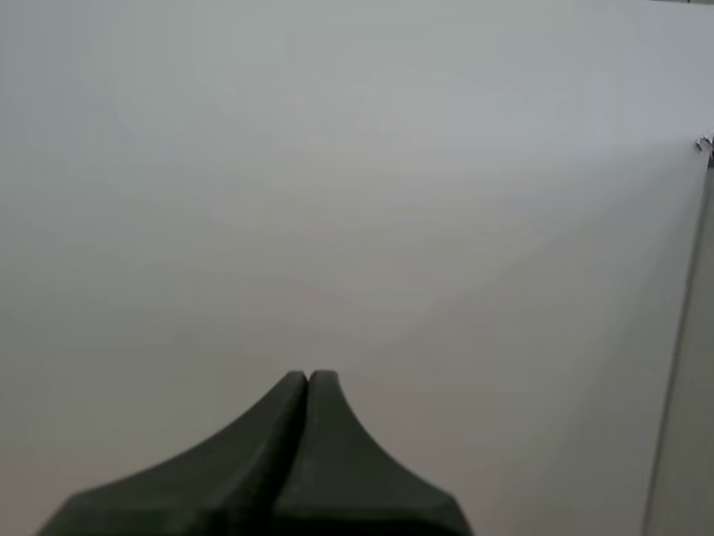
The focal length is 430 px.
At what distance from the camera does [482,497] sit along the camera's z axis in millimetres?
582

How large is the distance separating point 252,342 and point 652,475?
56.1 centimetres

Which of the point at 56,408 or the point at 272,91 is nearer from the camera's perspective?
the point at 272,91

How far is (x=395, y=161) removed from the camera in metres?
0.51

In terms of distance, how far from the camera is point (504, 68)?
0.49 metres

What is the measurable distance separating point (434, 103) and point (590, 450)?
492mm

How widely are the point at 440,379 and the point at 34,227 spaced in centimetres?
54.1

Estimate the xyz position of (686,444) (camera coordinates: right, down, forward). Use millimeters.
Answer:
(403, 213, 528)

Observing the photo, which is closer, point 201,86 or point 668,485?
point 201,86

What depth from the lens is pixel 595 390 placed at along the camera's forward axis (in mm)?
558

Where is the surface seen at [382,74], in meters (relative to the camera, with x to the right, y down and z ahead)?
(0.026, -0.227, 0.494)

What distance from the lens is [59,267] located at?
534mm

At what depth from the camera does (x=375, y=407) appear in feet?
1.84

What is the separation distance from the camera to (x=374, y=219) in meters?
0.52

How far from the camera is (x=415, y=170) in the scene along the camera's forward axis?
20.17 inches

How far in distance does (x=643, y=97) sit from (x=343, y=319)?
0.44 m

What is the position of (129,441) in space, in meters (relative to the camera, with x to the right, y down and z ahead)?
(-0.307, 0.226, 0.572)

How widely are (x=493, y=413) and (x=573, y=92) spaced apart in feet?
1.33

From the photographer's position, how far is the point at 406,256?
1.738ft

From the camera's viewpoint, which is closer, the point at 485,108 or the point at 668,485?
the point at 485,108

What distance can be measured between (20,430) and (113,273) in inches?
10.13
